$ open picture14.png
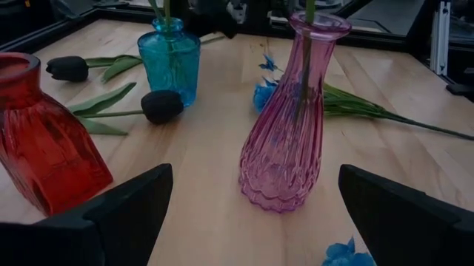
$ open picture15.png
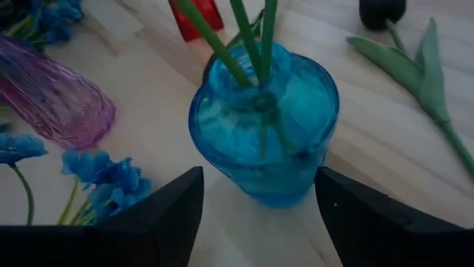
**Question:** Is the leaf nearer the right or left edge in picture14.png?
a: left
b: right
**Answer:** a

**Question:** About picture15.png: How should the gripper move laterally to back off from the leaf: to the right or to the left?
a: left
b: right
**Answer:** a

